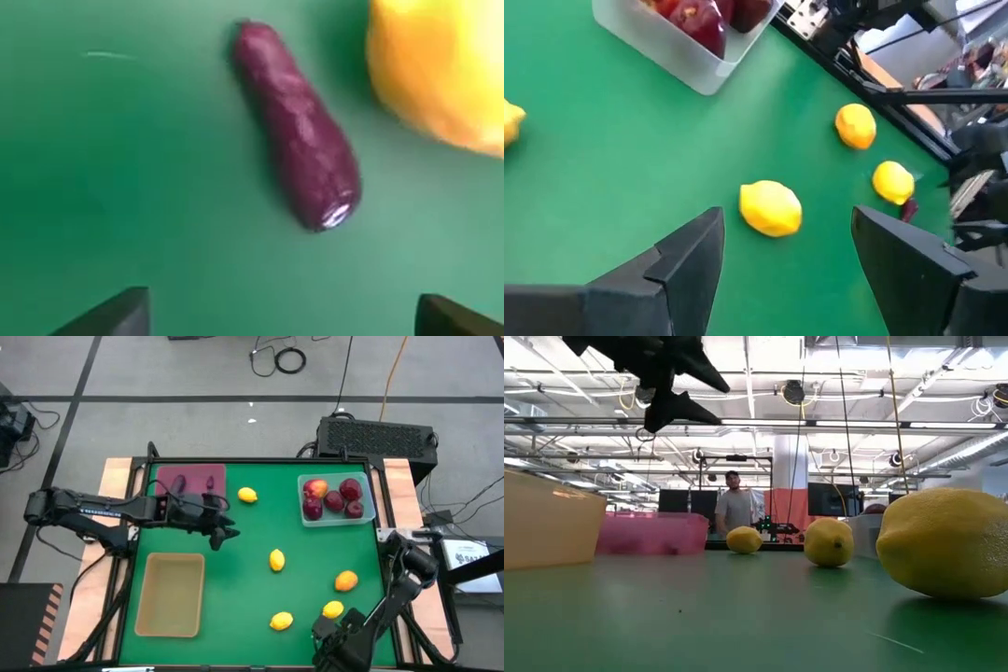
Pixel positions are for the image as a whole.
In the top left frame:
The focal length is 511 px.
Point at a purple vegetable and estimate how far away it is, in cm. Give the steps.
Pixel: (294, 126)
Edge pixels: (259, 22), (336, 225)
Apparent span = √((336 − 259)² + (225 − 22)²) = 217 px
Real span ≈ 5.6 cm
Depth = focal length × real span ÷ apparent span = 511 × 5.6 ÷ 217 = 13.2 cm
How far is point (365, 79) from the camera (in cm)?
14.2
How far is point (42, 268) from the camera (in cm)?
14.0
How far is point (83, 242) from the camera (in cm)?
14.0
